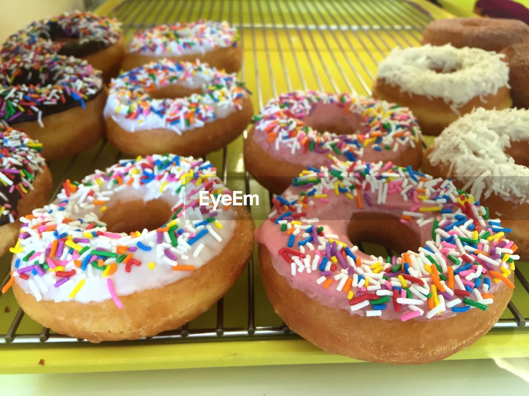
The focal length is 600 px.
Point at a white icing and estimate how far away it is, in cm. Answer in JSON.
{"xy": [446, 82], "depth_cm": 34.1}
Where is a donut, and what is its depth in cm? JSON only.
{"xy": [380, 286], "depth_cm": 21.8}
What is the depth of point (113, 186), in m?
0.272
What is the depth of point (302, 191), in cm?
26.3
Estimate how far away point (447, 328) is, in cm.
21.6
